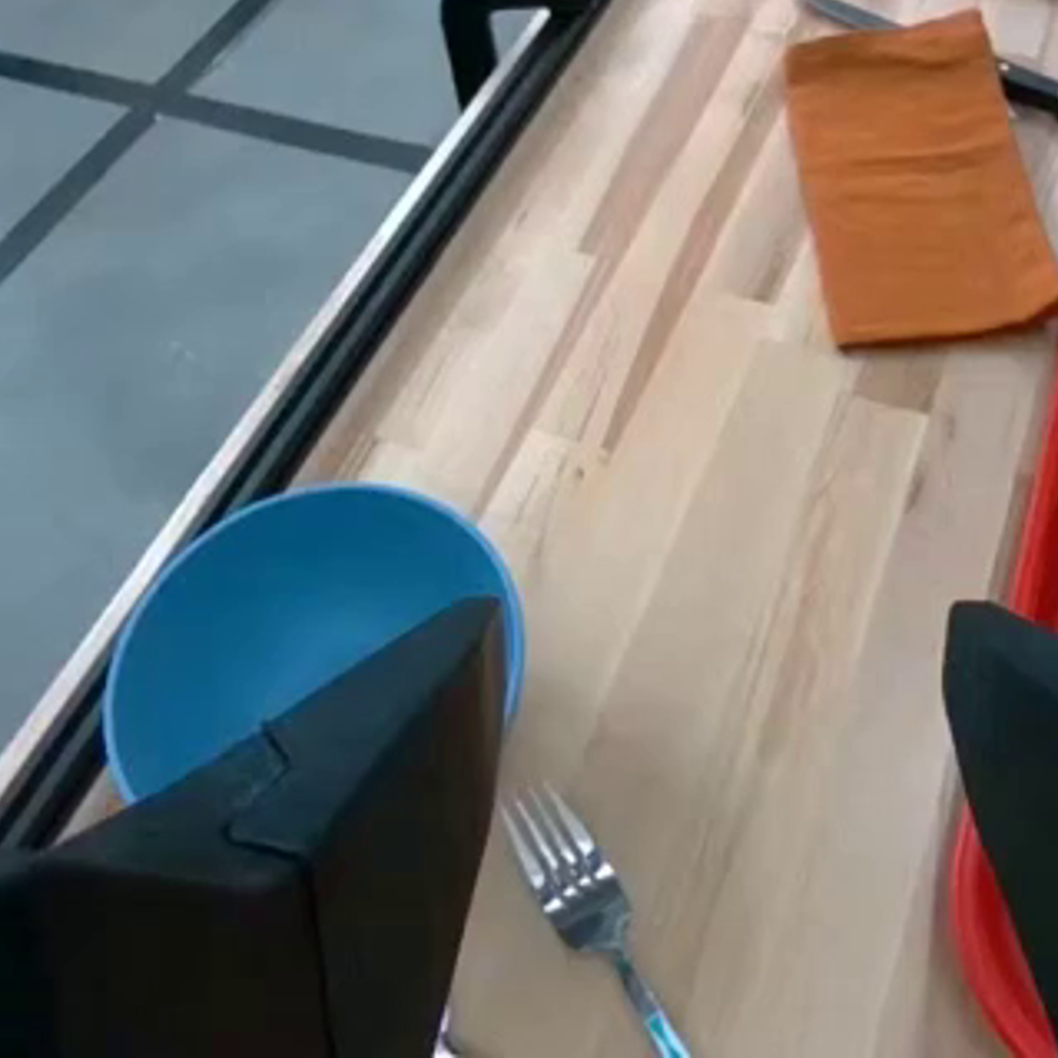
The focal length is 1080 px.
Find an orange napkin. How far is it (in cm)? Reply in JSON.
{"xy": [913, 177], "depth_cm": 59.4}
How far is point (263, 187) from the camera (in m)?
1.913
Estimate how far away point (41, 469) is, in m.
1.593
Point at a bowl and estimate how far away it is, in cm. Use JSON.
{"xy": [339, 562], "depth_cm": 43.8}
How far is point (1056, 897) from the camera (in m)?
0.084
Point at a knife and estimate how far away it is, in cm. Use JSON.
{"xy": [1046, 94], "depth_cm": 62.3}
